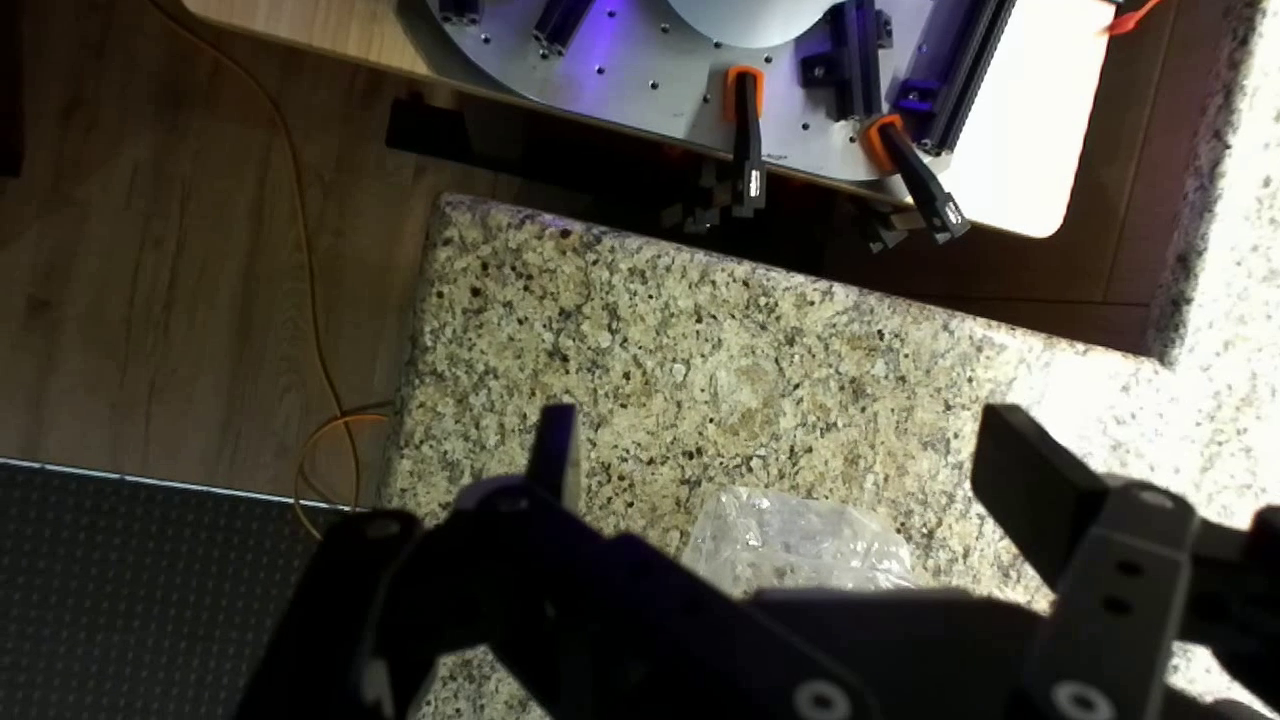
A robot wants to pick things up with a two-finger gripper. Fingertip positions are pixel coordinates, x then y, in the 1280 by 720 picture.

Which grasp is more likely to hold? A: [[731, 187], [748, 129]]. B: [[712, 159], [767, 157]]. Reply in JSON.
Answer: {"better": "B", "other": "too_narrow"}

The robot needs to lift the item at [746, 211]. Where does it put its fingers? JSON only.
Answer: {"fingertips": [[698, 139], [782, 157]]}

